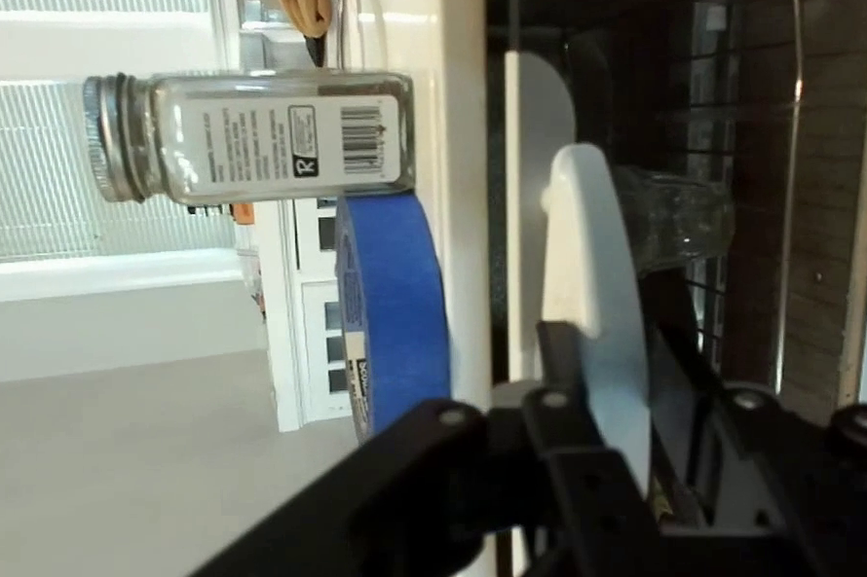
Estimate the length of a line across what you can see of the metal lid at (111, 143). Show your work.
Actual size ≈ 3.9 cm
Endpoints: (102, 77), (120, 200)
Size in pixels = sqrt((120 - 102)^2 + (200 - 77)^2) = 124 px
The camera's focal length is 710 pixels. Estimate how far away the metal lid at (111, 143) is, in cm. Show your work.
Distance = focal length * actual size / size in pixels = 710 * 3.9 / 124 = 22.3 cm
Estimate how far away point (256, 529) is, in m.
0.093
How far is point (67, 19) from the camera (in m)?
1.816
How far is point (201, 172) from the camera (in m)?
0.234
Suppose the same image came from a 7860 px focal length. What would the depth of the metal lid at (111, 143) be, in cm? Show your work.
Distance = focal length * actual size / size in pixels = 7860 * 3.9 / 124 = 247.2 cm
